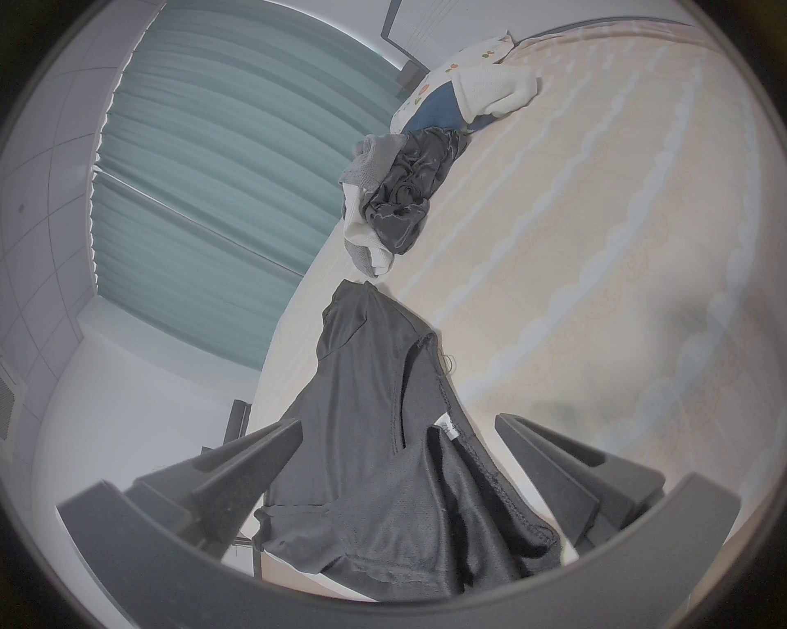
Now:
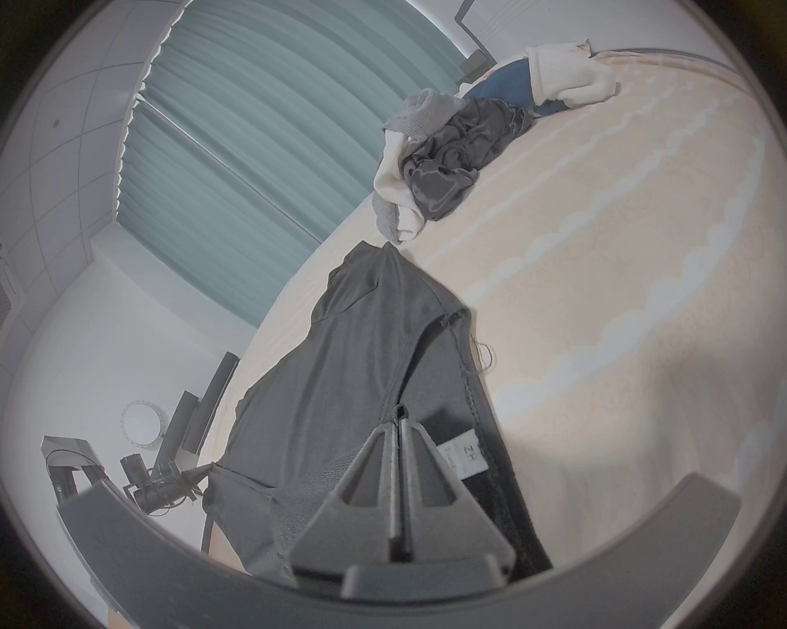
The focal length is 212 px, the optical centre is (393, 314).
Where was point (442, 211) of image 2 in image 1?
[404, 246]
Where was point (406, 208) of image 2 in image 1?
[375, 248]
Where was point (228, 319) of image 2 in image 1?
[228, 367]
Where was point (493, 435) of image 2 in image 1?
[459, 413]
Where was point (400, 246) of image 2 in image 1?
[377, 281]
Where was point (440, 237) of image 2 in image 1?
[407, 271]
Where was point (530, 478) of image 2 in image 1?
[488, 435]
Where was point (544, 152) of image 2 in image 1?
[478, 176]
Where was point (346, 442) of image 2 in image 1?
[371, 445]
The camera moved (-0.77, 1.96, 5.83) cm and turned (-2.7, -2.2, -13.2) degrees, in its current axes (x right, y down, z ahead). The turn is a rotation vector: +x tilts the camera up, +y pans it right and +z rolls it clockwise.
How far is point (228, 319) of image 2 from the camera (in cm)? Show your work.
Match in image 1: (228, 367)
Lens distortion: too large to triangulate
Depth by eye ≈ 222.6 cm
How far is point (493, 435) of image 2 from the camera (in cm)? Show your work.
Match in image 1: (459, 413)
Lens distortion: too large to triangulate
Depth by eye ≈ 8.1 cm
